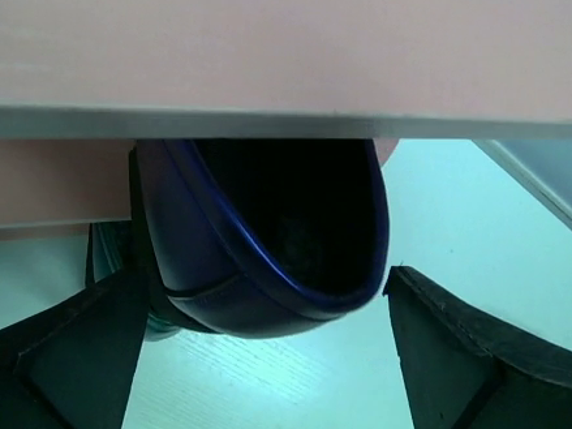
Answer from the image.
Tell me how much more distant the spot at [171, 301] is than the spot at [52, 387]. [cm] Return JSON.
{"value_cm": 9.9}

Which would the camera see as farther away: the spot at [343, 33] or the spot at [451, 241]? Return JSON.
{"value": "spot at [451, 241]"}

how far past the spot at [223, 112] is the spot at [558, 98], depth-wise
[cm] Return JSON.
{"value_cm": 3.3}

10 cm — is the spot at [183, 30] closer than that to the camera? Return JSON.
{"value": true}

